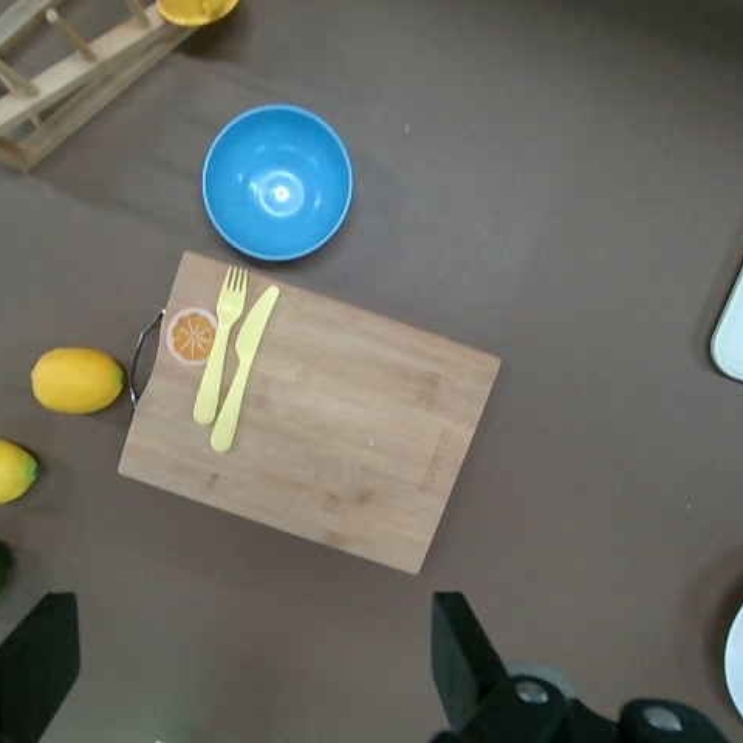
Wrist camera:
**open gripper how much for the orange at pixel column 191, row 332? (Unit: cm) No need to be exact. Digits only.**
5

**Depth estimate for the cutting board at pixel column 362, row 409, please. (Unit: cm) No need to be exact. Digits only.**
60

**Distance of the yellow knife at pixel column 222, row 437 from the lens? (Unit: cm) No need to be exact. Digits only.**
60

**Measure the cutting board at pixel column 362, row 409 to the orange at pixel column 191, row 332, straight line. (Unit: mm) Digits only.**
187

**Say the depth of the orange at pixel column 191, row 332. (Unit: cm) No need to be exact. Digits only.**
59

